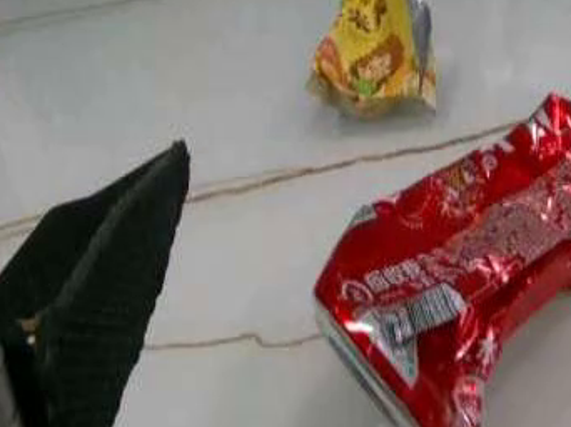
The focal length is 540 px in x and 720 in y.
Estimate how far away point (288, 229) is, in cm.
26.9
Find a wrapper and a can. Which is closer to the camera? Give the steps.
Wrapper: pixel (373, 45), depth ≈ 32.5 cm
Can: pixel (495, 259), depth ≈ 16.6 cm
Depths: 16.6 < 32.5
Closer to the camera: can
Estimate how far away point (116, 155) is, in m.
0.357
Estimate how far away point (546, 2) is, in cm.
38.3
